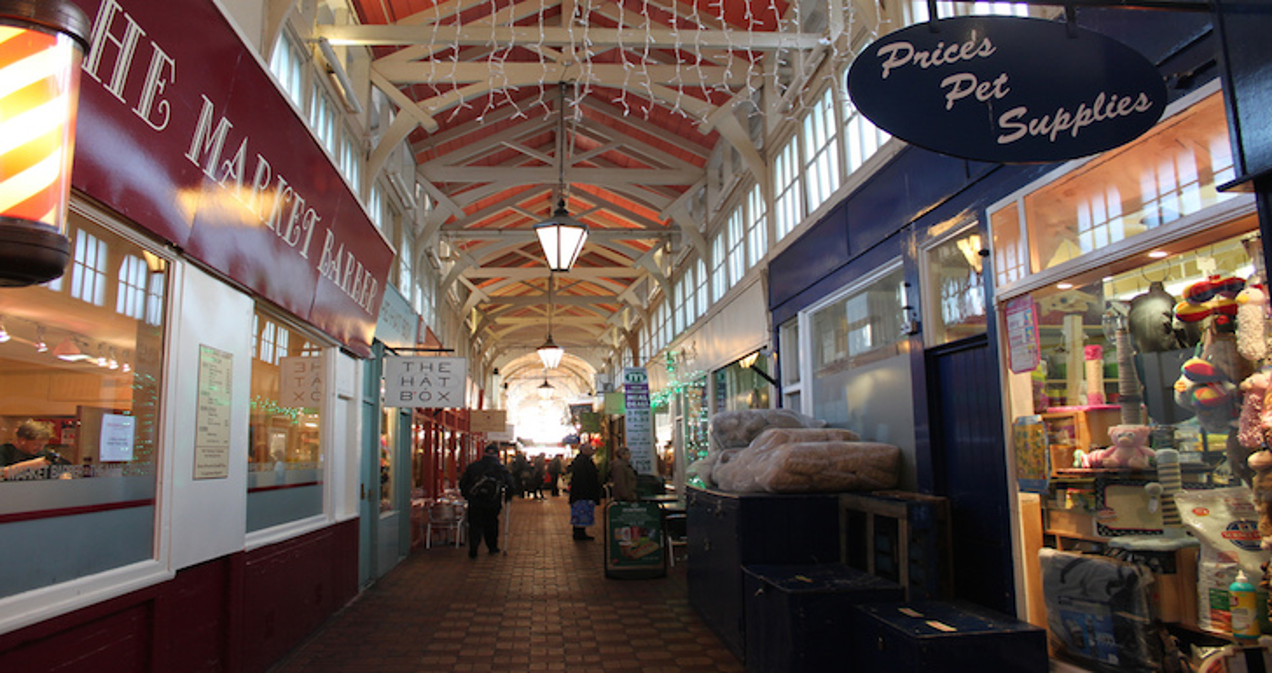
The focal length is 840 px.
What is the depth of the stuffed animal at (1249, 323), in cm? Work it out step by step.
Edge pixels: (1251, 285), (1252, 361)
Actual span ≈ 31.3 cm
Span in pixels = sqrt((1252 - 1251)^2 + (361 - 285)^2) = 76 px
Depth = focal length * actual span / span in pixels = 840 * 31.3 / 76 = 345.9 cm
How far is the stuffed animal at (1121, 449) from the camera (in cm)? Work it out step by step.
Edge pixels: (1087, 454), (1154, 454)
Actual span ≈ 33.1 cm
Span in pixels = 1154 - 1087 = 67 px
Depth = focal length * actual span / span in pixels = 840 * 33.1 / 67 = 415.0 cm
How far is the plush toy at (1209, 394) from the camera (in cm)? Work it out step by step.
Edge pixels: (1181, 368), (1234, 419)
Actual span ≈ 32.1 cm
Span in pixels = sqrt((1234 - 1181)^2 + (419 - 368)^2) = 74 px
Depth = focal length * actual span / span in pixels = 840 * 32.1 / 74 = 364.4 cm
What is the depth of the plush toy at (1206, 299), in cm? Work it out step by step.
Edge pixels: (1175, 306), (1238, 306)
Actual span ≈ 27.3 cm
Span in pixels = 1238 - 1175 = 63 px
Depth = focal length * actual span / span in pixels = 840 * 27.3 / 63 = 364.0 cm
